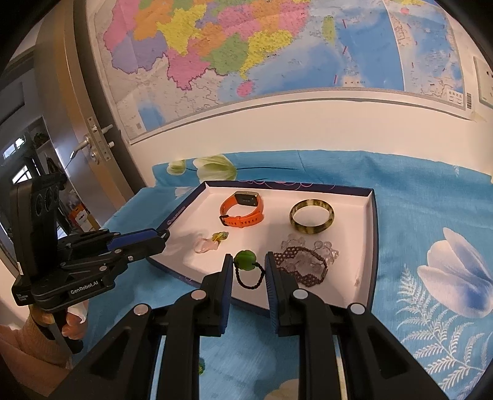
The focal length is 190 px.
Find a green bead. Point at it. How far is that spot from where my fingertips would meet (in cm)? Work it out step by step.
Where the fingertips would meet: at (249, 264), depth ≈ 12.9 cm
Green bead: at (245, 260), depth ≈ 12.2 cm
Forward = object depth - fingertip depth = 12.2 - 12.9 = -0.7 cm
Right of the fingertips ≈ -0.3 cm
Down from the fingertips ≈ -0.5 cm
Distance = √(forward² + right² + down²) = √((-0.7)² + (-0.3)² + (-0.5)²) = 0.9 cm
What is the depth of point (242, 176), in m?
0.397
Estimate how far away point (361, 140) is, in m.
0.260
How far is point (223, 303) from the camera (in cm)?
7.5
